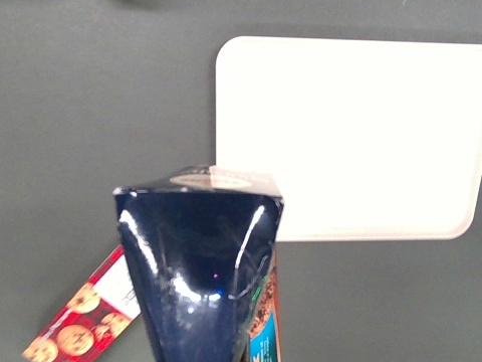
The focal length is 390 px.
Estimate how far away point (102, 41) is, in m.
0.436
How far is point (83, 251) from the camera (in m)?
0.501
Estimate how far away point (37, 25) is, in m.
0.425
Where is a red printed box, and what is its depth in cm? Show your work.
Position in the image: (84, 317)
Edges: (70, 299), (115, 340)
Size in the image = sqrt((115 - 70)**2 + (340 - 299)**2) = 61 px
Actual size ~ 7.6 cm
Distance = focal length * actual size / size in the image = 390 * 7.6 / 61 = 48.6 cm
